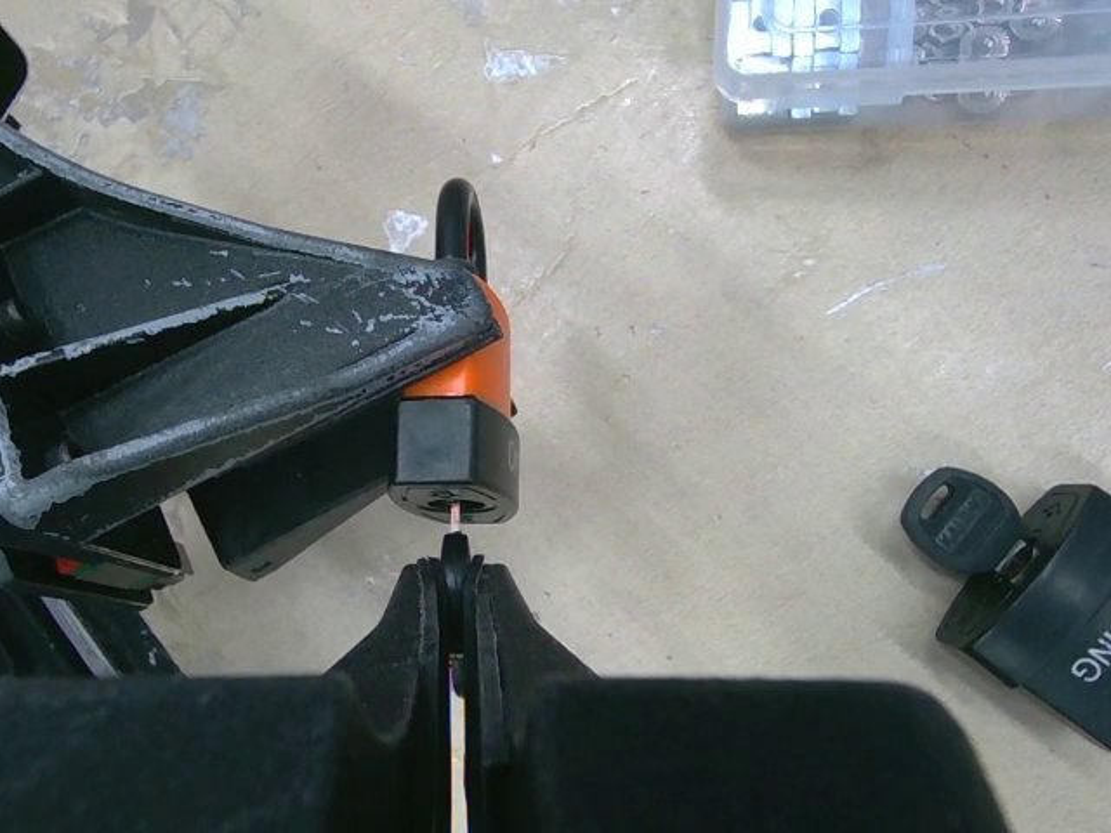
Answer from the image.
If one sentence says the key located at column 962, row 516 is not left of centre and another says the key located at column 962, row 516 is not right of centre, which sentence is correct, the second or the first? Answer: the first
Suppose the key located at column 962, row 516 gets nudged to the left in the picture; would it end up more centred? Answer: yes
